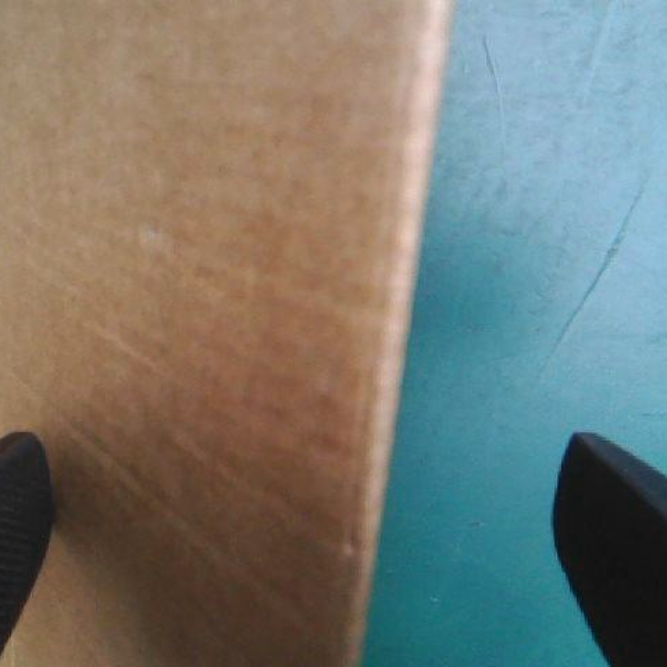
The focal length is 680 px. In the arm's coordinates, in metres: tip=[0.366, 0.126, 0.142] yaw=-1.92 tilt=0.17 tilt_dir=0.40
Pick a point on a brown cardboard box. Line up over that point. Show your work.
Brown cardboard box: at (206, 166)
Spot straight below the gripper: (300, 481)
Error right in the image ≈ -0.011 m
Error up in the image ≈ 0.057 m
Image right, in the arm's axes = (cos(yaw), sin(yaw)) = (cos(-1.92), sin(-1.92)) = (-0.342, -0.940)
Image up, in the arm's axes = (-sin(yaw), cos(yaw)) = (0.940, -0.342)
Move = error right · image right + error up · image up = -0.011 · (-0.342, -0.940) + 0.057 · (0.940, -0.342) = (0.057, -0.009) m
Goal = tip + move = (0.366, 0.126) + (0.057, -0.009) = (0.423, 0.117) m
Length of the move = √(0.057² + (-0.009)²) = 0.058 m
Lined up before the move (within 0.02 m)? 0.058 ≥ 0.02, so no
